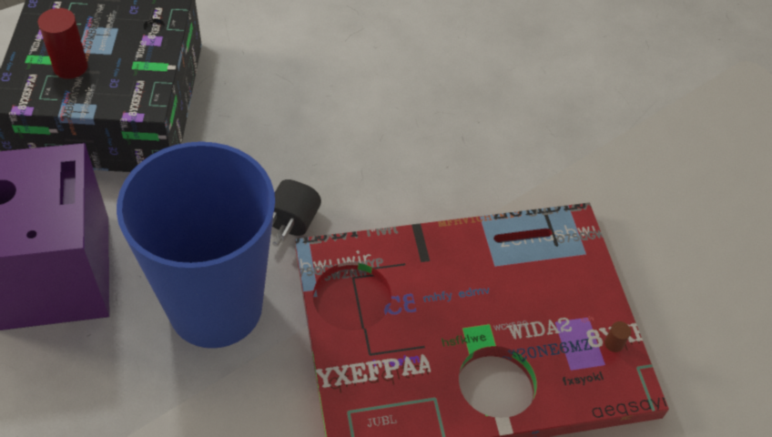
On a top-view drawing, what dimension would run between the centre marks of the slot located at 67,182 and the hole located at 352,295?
175 millimetres
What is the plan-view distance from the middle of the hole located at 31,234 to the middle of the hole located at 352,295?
185 millimetres
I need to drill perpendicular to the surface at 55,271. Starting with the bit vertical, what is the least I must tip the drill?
90 degrees
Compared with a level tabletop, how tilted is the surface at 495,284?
0 degrees
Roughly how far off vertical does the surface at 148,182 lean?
6 degrees
